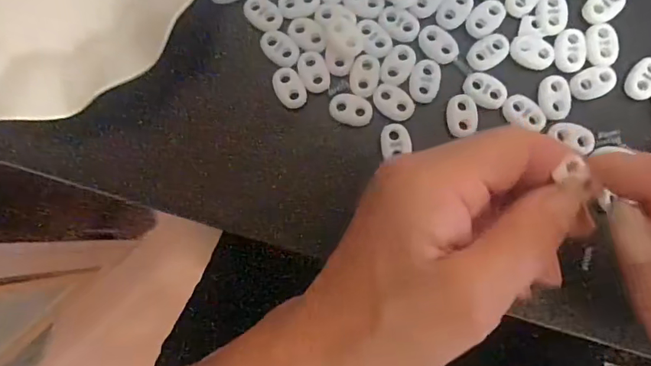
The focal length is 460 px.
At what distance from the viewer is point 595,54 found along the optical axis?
23.8cm

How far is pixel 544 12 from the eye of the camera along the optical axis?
24.2cm

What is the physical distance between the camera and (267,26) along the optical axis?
0.812 ft

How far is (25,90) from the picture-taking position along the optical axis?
9.41 inches

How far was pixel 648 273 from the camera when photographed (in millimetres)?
147

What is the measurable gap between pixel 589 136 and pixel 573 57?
4.2 centimetres

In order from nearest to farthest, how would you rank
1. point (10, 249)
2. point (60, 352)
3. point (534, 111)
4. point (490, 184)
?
point (490, 184) → point (534, 111) → point (10, 249) → point (60, 352)

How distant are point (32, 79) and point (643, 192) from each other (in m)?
0.28

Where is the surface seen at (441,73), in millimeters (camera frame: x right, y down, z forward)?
(61, -57, 242)

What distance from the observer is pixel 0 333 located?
82.3 centimetres

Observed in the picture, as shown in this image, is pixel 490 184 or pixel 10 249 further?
pixel 10 249

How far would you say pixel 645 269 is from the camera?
0.484 ft

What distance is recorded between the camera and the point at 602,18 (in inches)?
9.48

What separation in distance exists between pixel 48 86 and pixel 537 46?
0.25 metres

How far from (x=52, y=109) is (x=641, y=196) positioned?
0.25 metres

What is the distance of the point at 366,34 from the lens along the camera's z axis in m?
0.24

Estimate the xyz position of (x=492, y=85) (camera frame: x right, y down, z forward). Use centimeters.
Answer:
(8.6, -5.0, 23.8)

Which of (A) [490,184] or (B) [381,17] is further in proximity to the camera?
(B) [381,17]

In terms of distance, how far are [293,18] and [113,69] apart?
0.10m

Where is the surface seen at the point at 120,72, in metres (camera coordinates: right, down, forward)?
(-0.106, -0.057, 0.240)

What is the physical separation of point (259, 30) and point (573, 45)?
0.16 m

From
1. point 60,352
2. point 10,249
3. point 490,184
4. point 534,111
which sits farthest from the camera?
point 60,352

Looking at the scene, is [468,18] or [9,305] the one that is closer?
[468,18]
